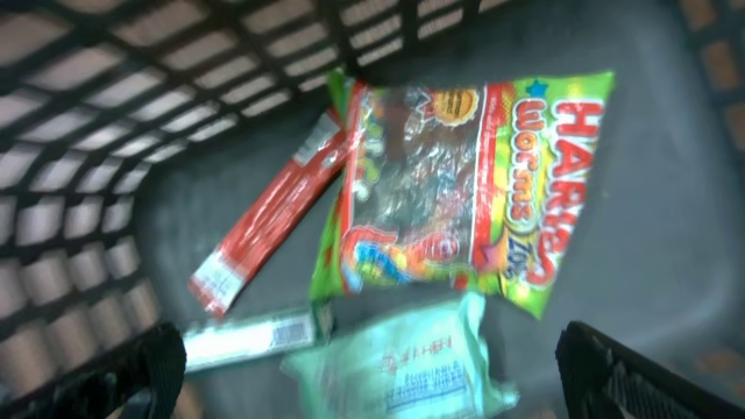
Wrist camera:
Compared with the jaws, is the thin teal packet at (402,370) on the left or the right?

right

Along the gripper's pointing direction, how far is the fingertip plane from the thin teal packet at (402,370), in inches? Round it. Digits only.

3

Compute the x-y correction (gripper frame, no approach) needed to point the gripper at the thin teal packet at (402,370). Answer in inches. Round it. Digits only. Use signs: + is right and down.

(1, 4)

